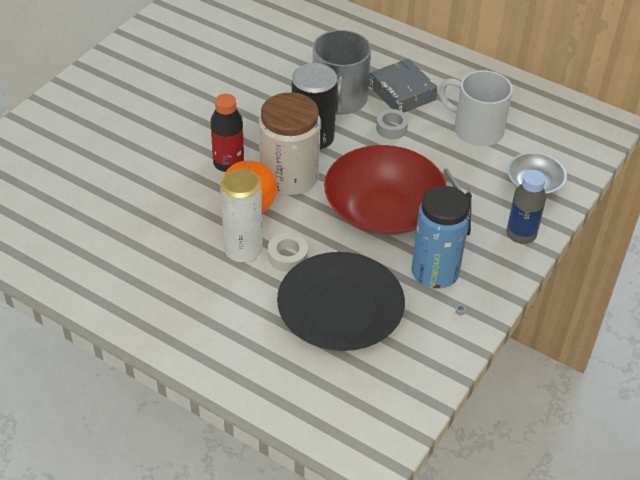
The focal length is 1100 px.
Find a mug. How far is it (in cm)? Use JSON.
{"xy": [476, 114], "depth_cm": 163.9}
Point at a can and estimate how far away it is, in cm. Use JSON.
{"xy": [241, 215], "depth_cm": 143.6}
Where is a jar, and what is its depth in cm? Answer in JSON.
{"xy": [440, 236], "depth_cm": 140.4}
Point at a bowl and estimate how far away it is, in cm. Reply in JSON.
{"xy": [381, 188], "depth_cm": 160.9}
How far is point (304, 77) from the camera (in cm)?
159.2
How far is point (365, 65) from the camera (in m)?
1.674
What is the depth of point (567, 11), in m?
1.850
